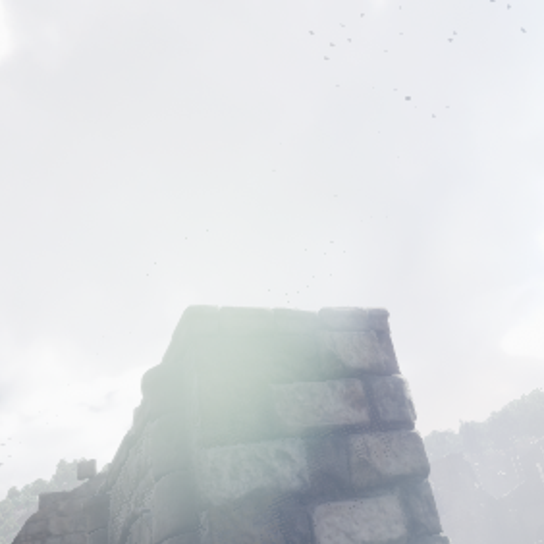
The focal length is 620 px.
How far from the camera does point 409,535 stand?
6577mm

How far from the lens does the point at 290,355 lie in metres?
7.28

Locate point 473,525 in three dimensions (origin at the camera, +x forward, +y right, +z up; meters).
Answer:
(46.49, 16.02, -20.26)

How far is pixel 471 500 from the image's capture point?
158ft

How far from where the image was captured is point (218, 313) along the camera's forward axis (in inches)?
283

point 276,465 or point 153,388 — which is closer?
point 276,465

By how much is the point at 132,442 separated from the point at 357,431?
4677 mm

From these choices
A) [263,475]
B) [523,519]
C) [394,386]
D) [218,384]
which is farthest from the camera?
[523,519]

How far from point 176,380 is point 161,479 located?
105 cm

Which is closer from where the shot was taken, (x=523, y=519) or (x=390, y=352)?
(x=390, y=352)

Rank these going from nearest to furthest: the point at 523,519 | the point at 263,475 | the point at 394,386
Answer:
the point at 263,475 → the point at 394,386 → the point at 523,519

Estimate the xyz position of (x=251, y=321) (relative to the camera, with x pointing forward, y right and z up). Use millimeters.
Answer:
(7307, -146, -605)

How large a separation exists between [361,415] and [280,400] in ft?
3.22

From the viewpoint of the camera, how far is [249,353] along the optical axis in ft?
23.4

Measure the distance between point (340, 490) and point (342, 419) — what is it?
2.50ft

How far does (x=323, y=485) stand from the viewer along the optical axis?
661cm

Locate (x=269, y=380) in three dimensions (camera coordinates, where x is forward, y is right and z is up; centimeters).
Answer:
(702, 5, -124)

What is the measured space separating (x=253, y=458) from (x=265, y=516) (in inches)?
22.1

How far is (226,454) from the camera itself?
6378 mm

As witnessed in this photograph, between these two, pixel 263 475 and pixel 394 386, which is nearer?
pixel 263 475

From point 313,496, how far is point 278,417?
889 mm

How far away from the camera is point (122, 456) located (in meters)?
10.7

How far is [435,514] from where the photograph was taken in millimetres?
6784
